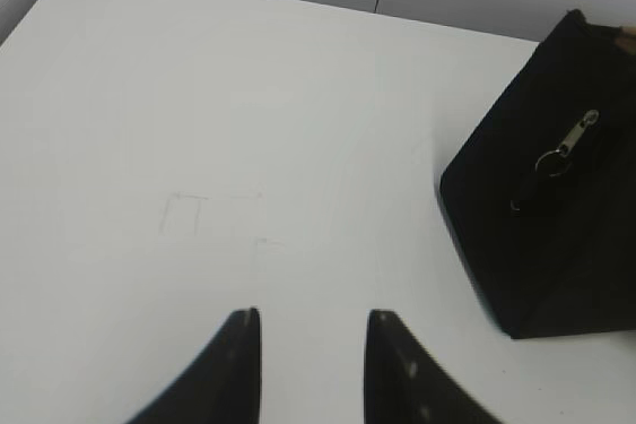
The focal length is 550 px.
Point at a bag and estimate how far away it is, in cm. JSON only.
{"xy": [549, 190], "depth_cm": 36.4}
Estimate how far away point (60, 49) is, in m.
0.528
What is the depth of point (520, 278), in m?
0.385
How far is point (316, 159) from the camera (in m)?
0.482
